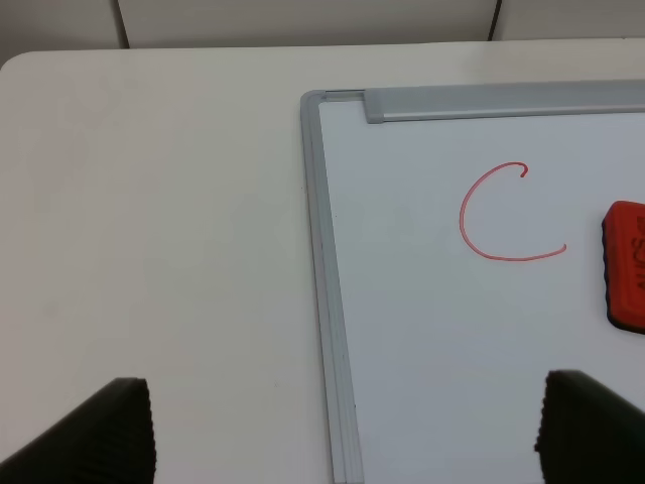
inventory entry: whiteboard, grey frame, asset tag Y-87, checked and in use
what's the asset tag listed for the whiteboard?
the whiteboard's asset tag is Y-87.

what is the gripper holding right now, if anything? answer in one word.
nothing

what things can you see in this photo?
there's a whiteboard with a grey frame, a red and black eraser, a pale tabletop and two dark gripper fingers.

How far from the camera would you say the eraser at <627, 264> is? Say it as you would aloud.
Forty-four centimetres

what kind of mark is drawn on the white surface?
it's a thin red curved line, a bit like a letter c.

